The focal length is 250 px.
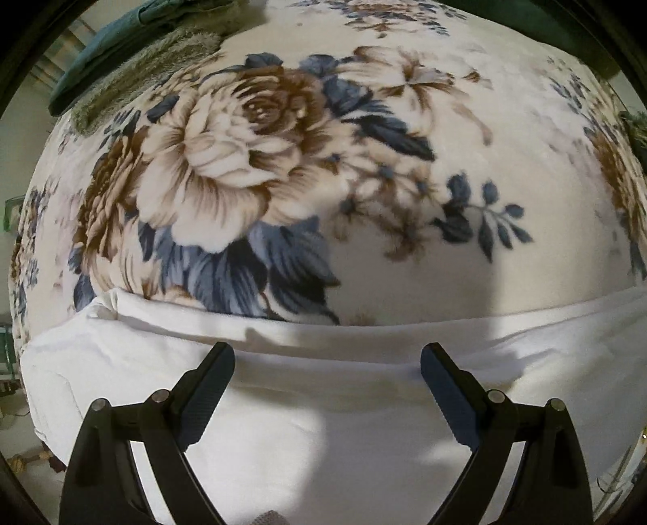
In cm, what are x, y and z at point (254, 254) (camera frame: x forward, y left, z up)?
(14.2, 4.1, 1.2)

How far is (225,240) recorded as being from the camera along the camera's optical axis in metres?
0.146

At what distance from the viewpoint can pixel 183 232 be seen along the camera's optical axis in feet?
0.495

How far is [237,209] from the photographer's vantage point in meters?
0.148

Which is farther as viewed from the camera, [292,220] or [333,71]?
[333,71]

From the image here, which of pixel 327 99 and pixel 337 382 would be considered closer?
pixel 337 382

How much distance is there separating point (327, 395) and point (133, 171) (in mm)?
251

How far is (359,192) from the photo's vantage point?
0.460ft

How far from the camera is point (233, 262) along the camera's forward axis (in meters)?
0.143

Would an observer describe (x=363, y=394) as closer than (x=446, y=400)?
No

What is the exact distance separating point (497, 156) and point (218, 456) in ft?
0.926

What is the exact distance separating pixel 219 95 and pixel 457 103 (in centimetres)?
21.0

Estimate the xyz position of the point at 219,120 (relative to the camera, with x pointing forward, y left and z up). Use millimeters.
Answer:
(167, 89, 130)

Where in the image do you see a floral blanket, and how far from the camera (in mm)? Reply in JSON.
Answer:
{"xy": [284, 162], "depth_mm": 150}

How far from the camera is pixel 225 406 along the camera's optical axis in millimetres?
127

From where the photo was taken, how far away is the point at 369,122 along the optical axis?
149 millimetres

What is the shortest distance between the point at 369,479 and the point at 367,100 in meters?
0.256

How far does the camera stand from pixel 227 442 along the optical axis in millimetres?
122
